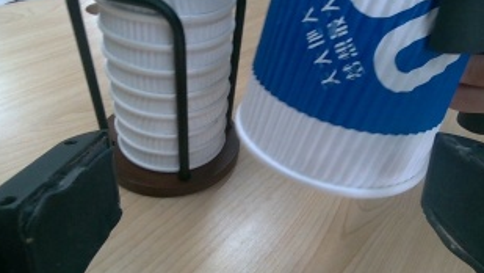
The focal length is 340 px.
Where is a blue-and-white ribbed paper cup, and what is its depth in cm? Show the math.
Pixel: (345, 105)
Edge pixels: (260, 40), (451, 96)
Size in pixels = sqrt((451 - 260)^2 + (96 - 40)^2) = 199 px
Physical size ≈ 6.4 cm
Depth = focal length * physical size / size in pixels = 340 * 6.4 / 199 = 10.9 cm
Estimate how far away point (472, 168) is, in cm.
7.8
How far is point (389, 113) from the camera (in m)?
0.103
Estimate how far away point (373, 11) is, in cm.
9.0
